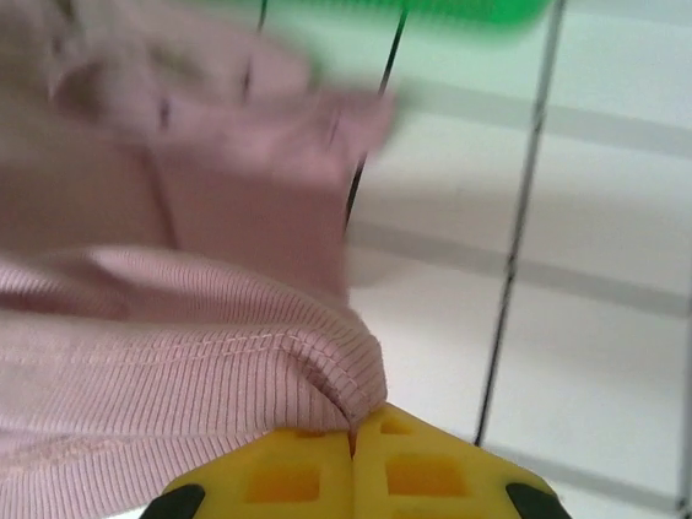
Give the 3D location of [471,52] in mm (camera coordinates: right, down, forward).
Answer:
(83, -137, 319)

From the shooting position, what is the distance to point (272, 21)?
0.341 m

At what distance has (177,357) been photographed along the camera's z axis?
8.1 cm

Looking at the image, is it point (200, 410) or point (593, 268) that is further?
point (593, 268)

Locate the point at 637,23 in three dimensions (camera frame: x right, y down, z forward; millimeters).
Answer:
(190, -154, 314)

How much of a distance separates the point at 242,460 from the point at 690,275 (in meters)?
0.283

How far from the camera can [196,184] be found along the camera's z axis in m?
0.295

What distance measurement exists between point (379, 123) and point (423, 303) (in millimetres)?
114

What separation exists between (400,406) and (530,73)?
22.4 cm

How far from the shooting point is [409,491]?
0.071 meters

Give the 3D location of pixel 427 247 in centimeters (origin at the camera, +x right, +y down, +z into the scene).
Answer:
(4.8, -0.7, 28.4)

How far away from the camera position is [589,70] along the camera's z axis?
12.11 inches

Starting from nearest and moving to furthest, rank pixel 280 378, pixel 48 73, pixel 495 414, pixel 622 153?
pixel 280 378
pixel 495 414
pixel 622 153
pixel 48 73

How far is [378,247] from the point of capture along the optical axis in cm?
28.7

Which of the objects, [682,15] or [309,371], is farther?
[682,15]

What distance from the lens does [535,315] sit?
267mm

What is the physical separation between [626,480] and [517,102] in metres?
0.221

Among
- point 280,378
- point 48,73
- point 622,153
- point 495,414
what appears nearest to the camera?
point 280,378

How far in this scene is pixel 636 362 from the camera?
0.256 meters

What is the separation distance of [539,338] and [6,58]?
1.283ft

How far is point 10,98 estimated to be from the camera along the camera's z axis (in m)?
0.301

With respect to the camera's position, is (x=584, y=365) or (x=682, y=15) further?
(x=682, y=15)
